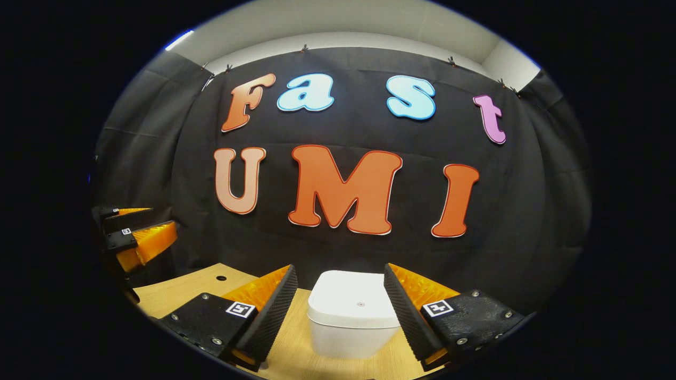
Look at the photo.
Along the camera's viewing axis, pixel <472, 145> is 17.6 inches out.
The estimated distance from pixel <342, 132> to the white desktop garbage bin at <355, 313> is 20.9 inches.
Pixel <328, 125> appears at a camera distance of 20.1 inches.
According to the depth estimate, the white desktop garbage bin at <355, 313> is 8.4 inches from the camera.
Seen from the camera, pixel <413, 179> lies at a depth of 18.6 inches.
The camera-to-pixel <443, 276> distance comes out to 18.8 inches.
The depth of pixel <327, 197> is 20.1 inches.
